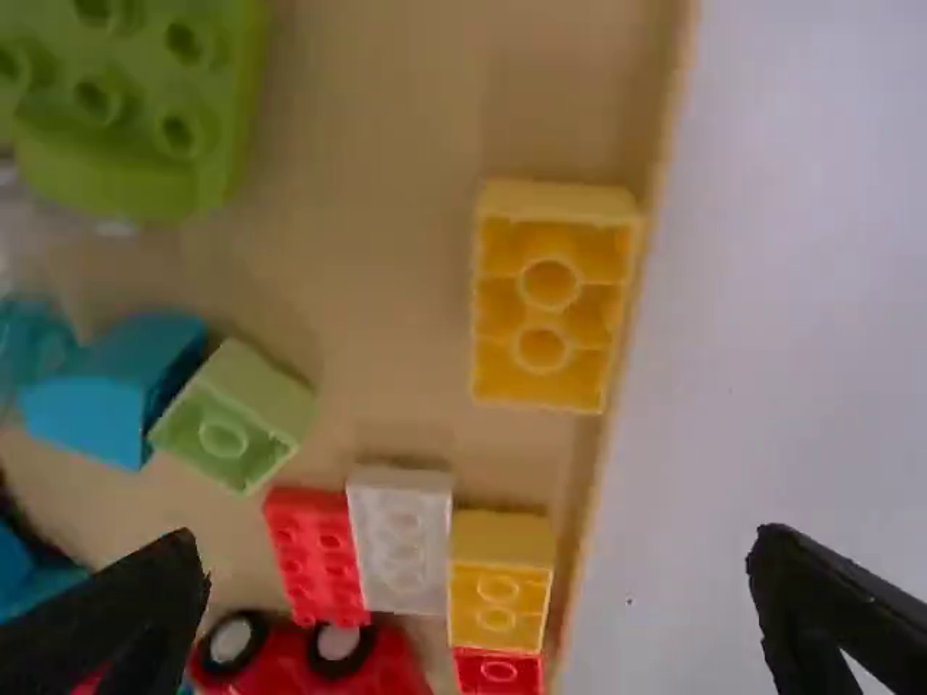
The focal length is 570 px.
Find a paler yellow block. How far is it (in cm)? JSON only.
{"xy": [500, 549], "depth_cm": 17.3}
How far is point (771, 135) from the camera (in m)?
0.12
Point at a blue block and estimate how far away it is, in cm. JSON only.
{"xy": [94, 409], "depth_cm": 14.1}
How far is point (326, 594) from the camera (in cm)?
20.8
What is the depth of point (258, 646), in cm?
22.7
